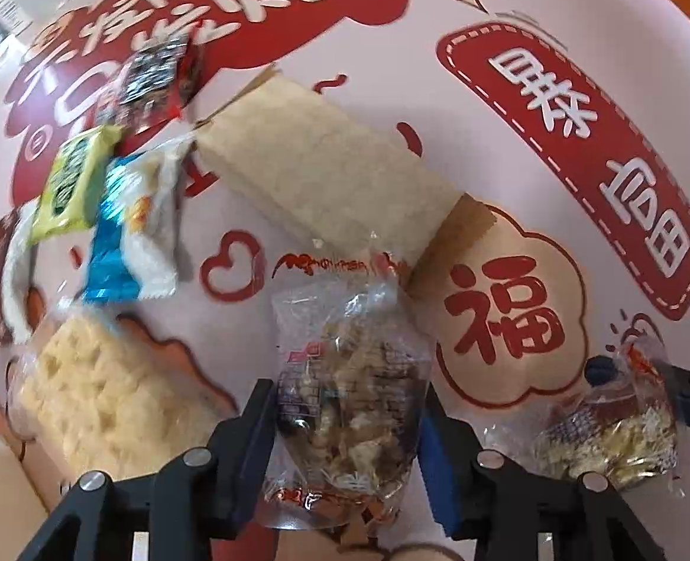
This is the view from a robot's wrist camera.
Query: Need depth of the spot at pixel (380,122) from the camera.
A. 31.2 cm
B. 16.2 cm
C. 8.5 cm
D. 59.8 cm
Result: B. 16.2 cm
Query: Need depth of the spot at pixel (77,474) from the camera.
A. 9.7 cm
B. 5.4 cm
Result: A. 9.7 cm
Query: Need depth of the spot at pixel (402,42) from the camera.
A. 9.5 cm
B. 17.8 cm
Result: B. 17.8 cm
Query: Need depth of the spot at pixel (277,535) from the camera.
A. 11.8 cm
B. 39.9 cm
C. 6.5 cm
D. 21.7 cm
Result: A. 11.8 cm
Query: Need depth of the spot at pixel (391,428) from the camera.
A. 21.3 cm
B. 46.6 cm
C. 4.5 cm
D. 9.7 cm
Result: D. 9.7 cm
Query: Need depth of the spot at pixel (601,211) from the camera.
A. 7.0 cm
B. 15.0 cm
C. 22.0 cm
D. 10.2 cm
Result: B. 15.0 cm
